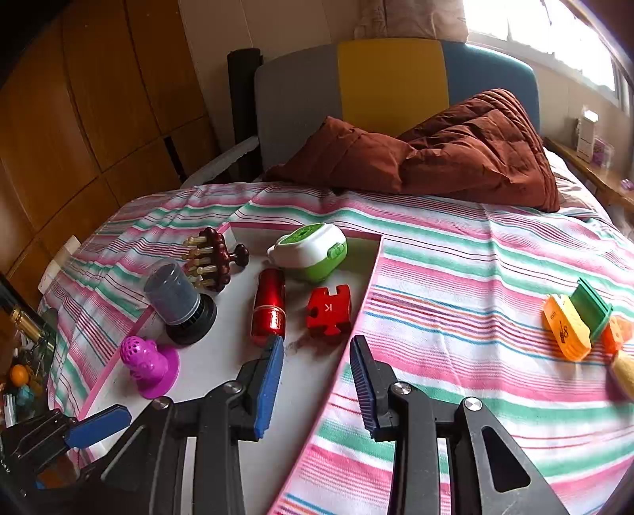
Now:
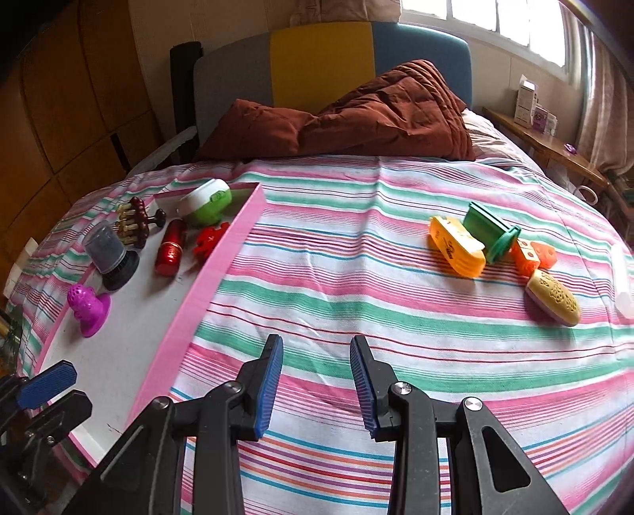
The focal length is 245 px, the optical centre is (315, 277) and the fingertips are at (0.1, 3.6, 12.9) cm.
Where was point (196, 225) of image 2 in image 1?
[299, 279]
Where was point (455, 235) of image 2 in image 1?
[570, 319]
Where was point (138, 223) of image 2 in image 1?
[217, 265]
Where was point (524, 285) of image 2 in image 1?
[608, 364]
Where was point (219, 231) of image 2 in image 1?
[338, 299]
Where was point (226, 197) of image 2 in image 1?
[343, 251]
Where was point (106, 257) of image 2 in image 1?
[174, 307]
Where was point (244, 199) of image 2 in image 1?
[367, 255]
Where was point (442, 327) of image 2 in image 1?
[552, 416]
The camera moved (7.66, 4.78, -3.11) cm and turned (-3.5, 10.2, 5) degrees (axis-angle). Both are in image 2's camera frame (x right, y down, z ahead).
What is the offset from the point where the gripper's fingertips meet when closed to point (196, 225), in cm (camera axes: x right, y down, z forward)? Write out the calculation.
Same point in image 1: (299, 279)
Lens distortion: too large to triangulate
Depth ≈ 23.4 cm
Right of the camera ≈ -12.7 cm
Down from the camera ≈ -5.5 cm
From the fingertips = (right, down, depth) − fingertips = (-12.7, -5.5, 23.4) − (0.1, 3.6, 12.9) = (-12.8, -9.1, 10.5) cm
Is that point where the fingertips would close? no
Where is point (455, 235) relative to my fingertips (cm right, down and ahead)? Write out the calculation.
Same point in image 1: (570, 319)
Lens distortion: too large to triangulate
Depth ≈ 19.1 cm
Right of the camera ≈ 12.6 cm
Down from the camera ≈ -3.8 cm
From the fingertips = (right, down, depth) − fingertips = (12.6, -3.8, 19.1) − (0.1, 3.6, 12.9) = (12.5, -7.4, 6.2) cm
Is that point where the fingertips would close? no
